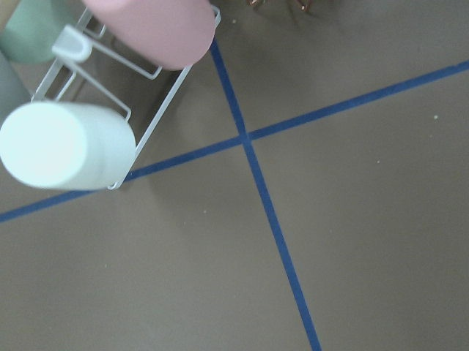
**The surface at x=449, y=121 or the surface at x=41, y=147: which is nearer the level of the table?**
It's the surface at x=449, y=121.

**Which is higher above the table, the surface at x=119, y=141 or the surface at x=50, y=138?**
The surface at x=50, y=138 is higher.

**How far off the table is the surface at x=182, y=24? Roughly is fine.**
Its height is 11 cm.

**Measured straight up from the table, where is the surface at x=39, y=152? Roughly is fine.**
Its height is 16 cm.

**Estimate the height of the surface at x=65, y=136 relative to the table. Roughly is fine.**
Its height is 16 cm.

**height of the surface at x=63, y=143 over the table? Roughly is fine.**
It's 16 cm up.

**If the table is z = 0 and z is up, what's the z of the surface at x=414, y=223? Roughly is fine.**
It's 0 cm up.

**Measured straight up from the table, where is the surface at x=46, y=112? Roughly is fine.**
It's 16 cm up.

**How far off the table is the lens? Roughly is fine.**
The camera is at 37 cm.

